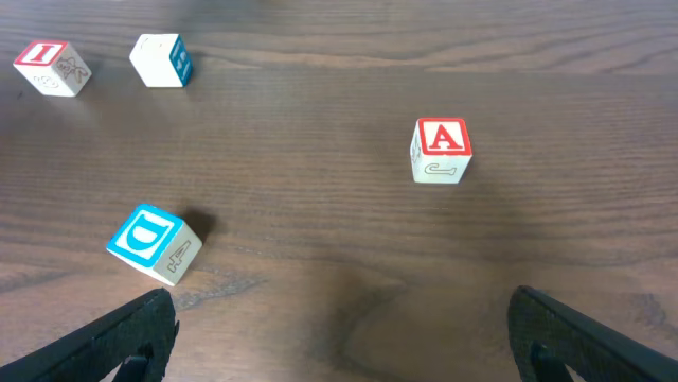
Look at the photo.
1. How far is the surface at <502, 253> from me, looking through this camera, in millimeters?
roughly 200 mm
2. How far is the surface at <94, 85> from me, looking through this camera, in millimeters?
roughly 281 mm
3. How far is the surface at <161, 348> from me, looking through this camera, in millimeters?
roughly 89 mm
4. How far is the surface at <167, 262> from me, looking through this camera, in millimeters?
roughly 178 mm
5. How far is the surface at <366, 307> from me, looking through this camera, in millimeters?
roughly 185 mm
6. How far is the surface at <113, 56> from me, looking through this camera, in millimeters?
roughly 300 mm
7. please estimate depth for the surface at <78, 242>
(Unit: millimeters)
roughly 207 mm
